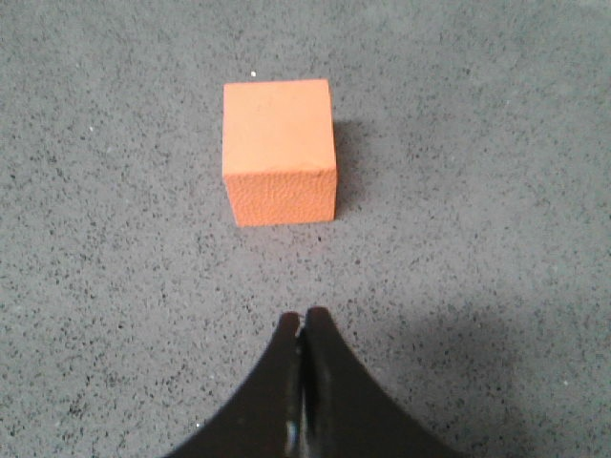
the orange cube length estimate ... 0.081 m
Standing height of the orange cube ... 0.058 m
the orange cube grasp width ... 0.057 m
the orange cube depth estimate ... 0.238 m
